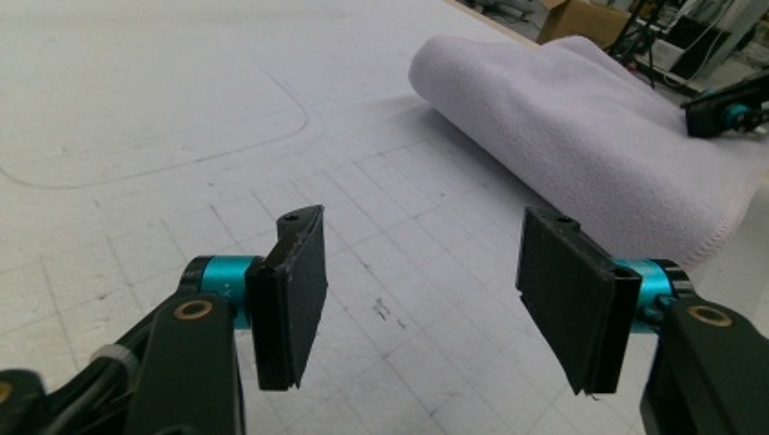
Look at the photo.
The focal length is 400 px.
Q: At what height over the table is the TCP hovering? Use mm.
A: About 49 mm
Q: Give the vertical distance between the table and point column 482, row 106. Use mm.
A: About 36 mm
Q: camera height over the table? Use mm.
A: About 128 mm
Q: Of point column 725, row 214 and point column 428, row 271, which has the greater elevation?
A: Point column 725, row 214
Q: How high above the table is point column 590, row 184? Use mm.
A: About 32 mm
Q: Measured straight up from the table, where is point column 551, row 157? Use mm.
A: About 32 mm
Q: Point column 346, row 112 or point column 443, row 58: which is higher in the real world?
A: Point column 443, row 58
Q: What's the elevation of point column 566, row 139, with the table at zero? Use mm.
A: About 42 mm
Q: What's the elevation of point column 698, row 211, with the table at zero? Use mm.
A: About 46 mm
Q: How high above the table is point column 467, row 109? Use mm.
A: About 29 mm
